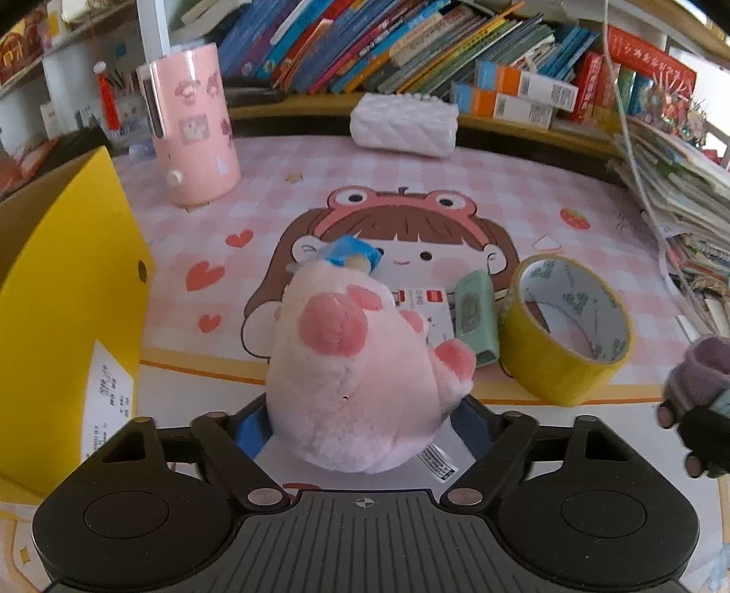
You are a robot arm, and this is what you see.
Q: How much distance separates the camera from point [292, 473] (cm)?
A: 15.3 cm
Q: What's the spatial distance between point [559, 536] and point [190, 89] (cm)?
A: 35.4 cm
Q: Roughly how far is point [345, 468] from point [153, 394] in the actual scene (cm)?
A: 13.9 cm
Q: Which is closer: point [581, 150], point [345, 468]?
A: point [345, 468]
